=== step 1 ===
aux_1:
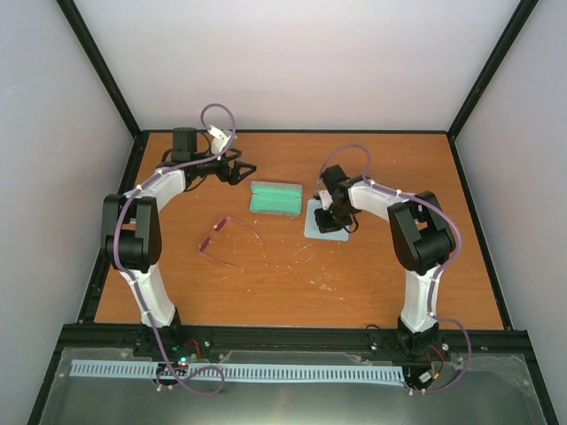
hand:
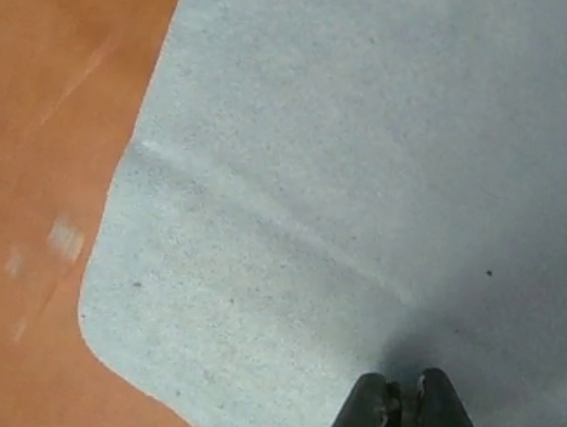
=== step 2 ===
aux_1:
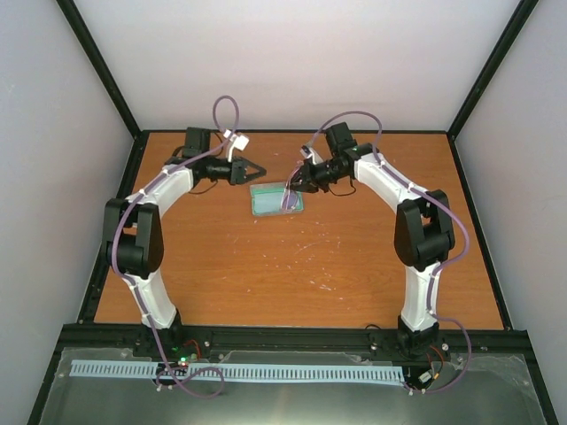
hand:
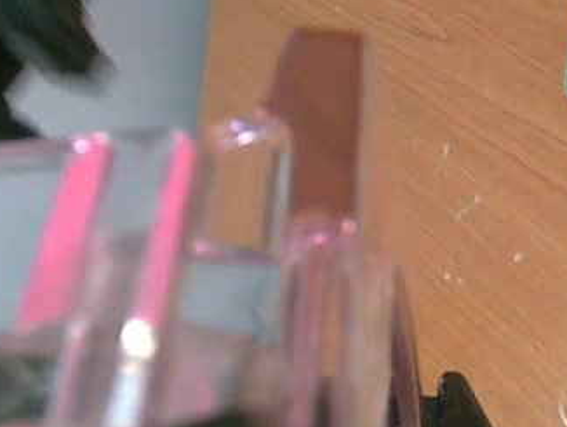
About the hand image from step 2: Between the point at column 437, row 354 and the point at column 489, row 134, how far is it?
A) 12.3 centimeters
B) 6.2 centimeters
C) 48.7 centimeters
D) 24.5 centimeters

A

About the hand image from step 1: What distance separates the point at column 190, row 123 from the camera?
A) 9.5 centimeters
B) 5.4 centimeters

A

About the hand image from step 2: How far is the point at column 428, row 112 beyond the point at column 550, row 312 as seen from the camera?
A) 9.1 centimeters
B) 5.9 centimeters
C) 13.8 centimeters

B

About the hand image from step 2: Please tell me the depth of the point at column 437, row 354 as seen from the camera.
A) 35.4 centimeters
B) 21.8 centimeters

A

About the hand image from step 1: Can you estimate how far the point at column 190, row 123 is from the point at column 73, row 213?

2.7 centimeters

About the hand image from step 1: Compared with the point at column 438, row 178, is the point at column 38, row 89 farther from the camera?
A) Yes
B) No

A

